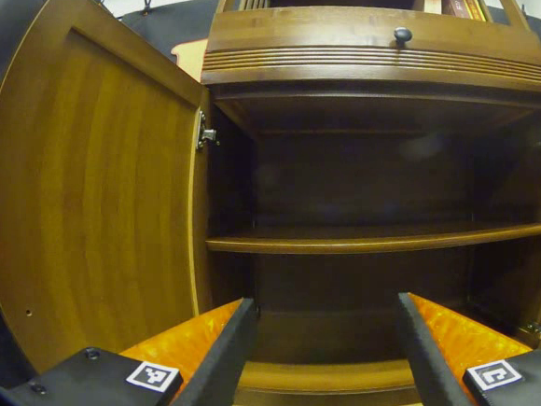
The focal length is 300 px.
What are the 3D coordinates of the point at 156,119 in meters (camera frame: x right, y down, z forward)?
(-0.121, -0.092, 0.283)

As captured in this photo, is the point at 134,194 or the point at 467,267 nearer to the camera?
the point at 134,194

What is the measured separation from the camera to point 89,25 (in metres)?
0.16

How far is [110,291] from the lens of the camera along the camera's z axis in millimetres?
220

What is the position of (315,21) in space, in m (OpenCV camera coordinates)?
(0.055, -0.293, 0.352)

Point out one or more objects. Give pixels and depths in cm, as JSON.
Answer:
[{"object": "small dark round knob", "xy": [401, 35], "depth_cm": 30.9}, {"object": "brown wooden double-door shoe cabinet", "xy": [377, 63], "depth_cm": 33.2}]

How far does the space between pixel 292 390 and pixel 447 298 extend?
515 millimetres

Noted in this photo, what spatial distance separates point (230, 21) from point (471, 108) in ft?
1.34

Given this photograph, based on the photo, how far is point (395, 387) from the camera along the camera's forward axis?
35.8 centimetres

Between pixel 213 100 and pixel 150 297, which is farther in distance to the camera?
pixel 213 100

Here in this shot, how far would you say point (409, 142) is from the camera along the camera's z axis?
2.065 feet

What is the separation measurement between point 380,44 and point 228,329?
40.7cm

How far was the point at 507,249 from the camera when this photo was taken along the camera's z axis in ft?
1.49

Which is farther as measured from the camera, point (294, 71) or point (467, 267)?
point (467, 267)

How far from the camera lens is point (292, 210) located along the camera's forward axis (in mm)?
677

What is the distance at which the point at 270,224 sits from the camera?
0.68 m

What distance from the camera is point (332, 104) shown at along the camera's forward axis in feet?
1.30

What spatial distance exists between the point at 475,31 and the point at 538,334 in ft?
1.95
